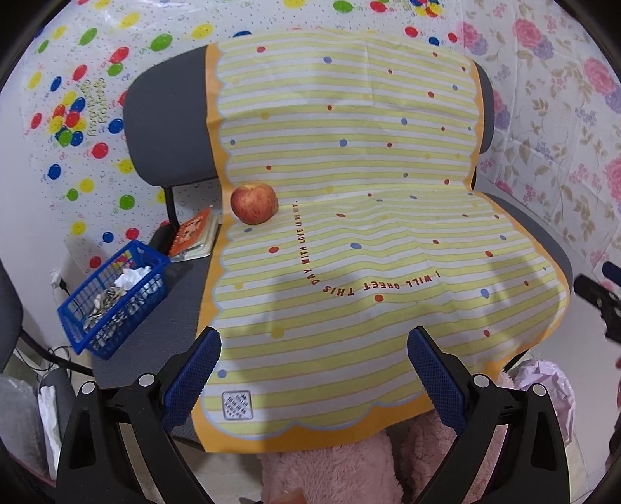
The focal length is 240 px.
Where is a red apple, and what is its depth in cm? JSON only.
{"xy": [254, 203], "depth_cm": 36.8}
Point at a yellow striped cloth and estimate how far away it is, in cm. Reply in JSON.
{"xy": [349, 233], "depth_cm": 34.2}
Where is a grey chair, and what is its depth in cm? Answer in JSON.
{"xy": [166, 128], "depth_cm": 32.1}
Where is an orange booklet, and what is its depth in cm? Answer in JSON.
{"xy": [194, 233], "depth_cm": 35.7}
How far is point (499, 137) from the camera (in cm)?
51.1
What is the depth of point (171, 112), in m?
0.308
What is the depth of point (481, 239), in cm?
32.9
